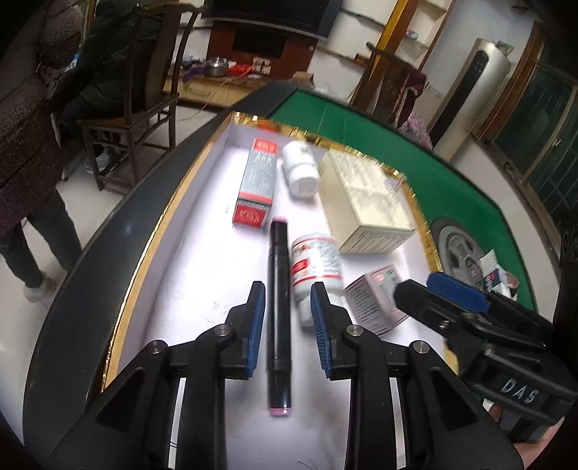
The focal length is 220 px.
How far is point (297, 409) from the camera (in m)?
0.109
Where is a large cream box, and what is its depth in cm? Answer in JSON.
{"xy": [368, 217], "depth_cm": 16.8}
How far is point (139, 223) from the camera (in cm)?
15.1
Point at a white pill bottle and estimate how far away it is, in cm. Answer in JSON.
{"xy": [314, 252], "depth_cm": 14.8}
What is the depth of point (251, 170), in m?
0.177
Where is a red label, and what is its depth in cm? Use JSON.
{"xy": [249, 216], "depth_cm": 16.9}
